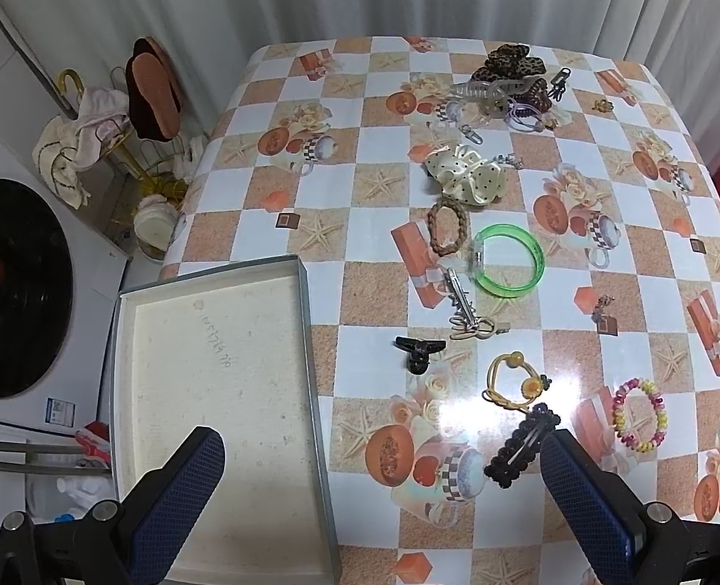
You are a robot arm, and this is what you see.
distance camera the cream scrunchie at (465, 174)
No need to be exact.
It's roughly 367 millimeters from the lens.
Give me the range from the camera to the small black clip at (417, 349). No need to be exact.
318 millimeters from the camera.
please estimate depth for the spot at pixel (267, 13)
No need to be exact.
That's 642 millimeters.
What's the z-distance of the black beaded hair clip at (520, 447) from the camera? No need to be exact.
I'd say 284 millimeters.
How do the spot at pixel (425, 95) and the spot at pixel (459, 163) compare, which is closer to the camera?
The closer one is the spot at pixel (459, 163).
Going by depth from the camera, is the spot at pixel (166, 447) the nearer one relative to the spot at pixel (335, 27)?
Yep
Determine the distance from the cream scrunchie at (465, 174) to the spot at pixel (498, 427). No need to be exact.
Straight line: 249 millimeters.
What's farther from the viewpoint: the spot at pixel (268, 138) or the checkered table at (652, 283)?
The spot at pixel (268, 138), I'd say.
